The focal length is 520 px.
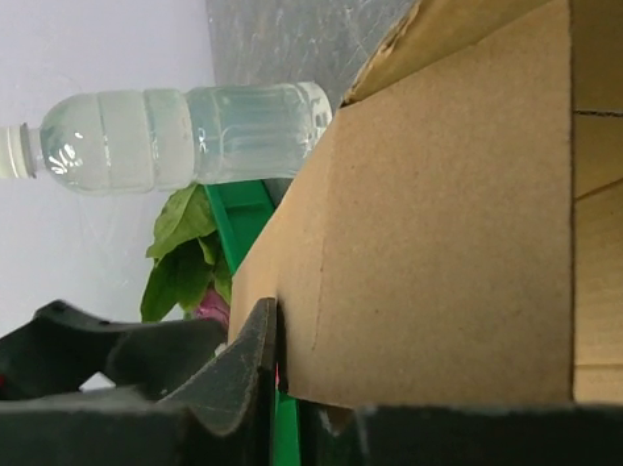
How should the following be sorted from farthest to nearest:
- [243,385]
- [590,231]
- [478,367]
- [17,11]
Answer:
[17,11], [590,231], [243,385], [478,367]

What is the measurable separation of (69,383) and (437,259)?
0.271m

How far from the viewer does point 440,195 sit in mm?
72

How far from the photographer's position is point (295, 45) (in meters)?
0.390

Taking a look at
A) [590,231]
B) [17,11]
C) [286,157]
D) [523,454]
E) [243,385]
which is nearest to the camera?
[523,454]

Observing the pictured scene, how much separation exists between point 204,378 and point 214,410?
0.015m

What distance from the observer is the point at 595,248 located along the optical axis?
0.161 m

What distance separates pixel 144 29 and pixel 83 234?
0.311 meters

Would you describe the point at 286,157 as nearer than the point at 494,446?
No

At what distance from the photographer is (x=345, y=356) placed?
78 millimetres

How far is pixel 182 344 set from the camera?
0.885 ft

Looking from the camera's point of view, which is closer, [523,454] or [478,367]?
[523,454]

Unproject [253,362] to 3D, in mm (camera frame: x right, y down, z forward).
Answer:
(-11, 25, 96)

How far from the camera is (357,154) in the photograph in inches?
3.34

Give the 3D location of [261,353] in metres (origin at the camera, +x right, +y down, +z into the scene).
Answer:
(-0.010, 0.024, 0.101)

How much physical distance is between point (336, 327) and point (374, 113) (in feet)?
0.114

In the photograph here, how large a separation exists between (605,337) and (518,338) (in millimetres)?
122

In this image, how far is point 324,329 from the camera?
3.26 inches

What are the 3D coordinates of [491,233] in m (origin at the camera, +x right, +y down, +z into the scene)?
(0.023, 0.000, 0.066)

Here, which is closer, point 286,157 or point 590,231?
point 590,231

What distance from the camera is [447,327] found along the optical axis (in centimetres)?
6.7

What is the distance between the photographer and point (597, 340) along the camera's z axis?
164mm
